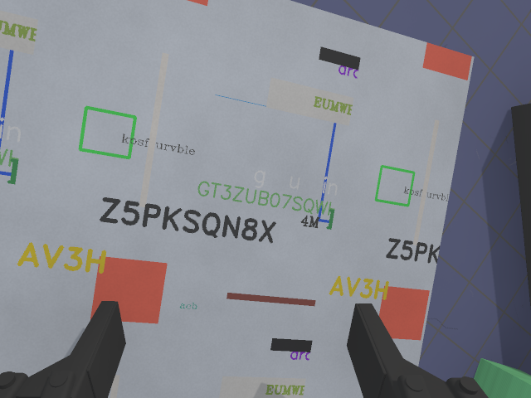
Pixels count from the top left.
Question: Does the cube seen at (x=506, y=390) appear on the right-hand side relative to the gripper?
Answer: yes

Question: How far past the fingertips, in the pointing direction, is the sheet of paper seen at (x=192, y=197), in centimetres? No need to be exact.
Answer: 3 cm

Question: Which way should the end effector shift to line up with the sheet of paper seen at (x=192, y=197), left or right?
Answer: left

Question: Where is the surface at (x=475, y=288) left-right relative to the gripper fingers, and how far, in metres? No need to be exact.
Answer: right 0.12 m

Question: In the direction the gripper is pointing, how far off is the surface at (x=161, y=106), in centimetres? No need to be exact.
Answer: 4 cm

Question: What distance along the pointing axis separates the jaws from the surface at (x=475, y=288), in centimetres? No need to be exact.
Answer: 5 cm

